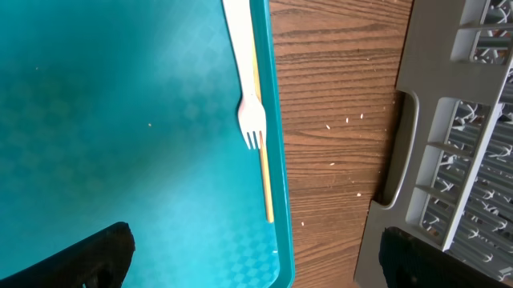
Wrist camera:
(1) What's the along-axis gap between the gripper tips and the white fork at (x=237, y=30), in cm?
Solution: 16.6 cm.
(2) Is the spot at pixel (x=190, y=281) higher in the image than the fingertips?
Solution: No.
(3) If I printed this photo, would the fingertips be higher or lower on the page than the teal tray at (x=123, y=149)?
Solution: In the photo, the fingertips appear lower than the teal tray at (x=123, y=149).
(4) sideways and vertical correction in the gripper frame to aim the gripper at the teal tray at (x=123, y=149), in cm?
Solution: Shift 11.7 cm left and 3.2 cm down.
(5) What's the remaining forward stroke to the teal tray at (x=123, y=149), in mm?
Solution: About 131 mm.
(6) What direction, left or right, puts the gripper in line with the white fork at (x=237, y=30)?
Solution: My answer: left.
